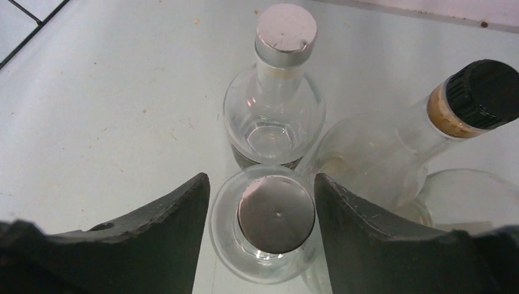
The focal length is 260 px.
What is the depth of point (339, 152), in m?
0.23
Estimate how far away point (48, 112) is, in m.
0.37
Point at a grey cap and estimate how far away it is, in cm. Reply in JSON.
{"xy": [275, 214], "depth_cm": 10.6}
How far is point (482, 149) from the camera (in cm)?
36.7
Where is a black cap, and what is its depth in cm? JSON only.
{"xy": [483, 86], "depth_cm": 10.4}
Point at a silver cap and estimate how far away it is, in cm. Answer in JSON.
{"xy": [285, 27], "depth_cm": 13.5}
